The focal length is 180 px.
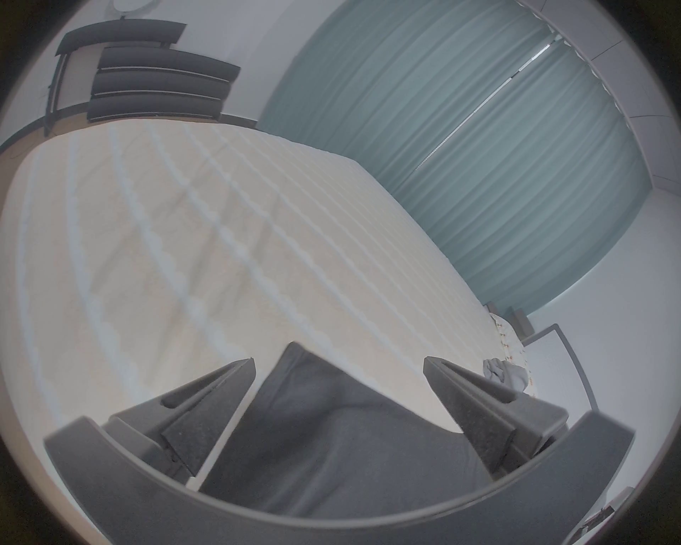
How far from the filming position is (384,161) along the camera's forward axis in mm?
1294

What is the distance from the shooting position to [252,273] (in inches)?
7.59

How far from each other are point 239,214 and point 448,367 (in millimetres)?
273

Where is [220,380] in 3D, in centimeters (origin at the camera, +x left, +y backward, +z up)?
(5.1, -6.3, -4.6)

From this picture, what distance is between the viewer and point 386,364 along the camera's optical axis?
23.6 cm

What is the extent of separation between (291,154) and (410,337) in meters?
0.577

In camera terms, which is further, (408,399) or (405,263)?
(405,263)

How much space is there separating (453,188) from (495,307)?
44.62 inches

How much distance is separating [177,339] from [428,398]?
339 millimetres

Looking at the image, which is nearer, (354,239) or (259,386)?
(259,386)

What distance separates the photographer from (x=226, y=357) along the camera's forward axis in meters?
0.130

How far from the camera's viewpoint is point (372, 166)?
134.6 cm

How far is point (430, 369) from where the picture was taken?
85 mm

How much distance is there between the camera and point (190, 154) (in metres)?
0.224

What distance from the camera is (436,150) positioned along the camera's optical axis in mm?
1113

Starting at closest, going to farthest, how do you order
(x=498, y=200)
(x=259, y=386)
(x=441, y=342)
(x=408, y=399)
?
(x=259, y=386), (x=408, y=399), (x=441, y=342), (x=498, y=200)

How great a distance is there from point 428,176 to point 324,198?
120.0 centimetres

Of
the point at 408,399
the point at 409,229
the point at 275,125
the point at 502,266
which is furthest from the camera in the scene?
the point at 275,125

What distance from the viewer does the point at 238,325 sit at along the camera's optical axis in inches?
6.03

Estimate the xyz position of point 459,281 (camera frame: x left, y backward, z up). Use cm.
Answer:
(-69.0, -94.8, -5.3)

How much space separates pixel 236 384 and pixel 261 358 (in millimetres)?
81

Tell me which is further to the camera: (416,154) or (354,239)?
(416,154)

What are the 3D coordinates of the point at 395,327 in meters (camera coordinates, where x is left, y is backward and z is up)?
(-0.096, -0.300, -0.094)
